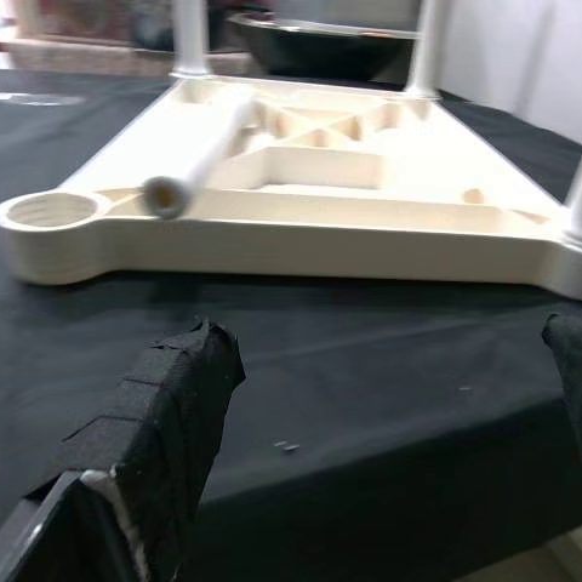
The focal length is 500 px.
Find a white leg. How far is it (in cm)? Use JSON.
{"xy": [189, 51], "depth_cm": 59.0}
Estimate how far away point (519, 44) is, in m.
0.821
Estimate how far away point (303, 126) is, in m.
0.490
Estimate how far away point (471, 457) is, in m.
0.202
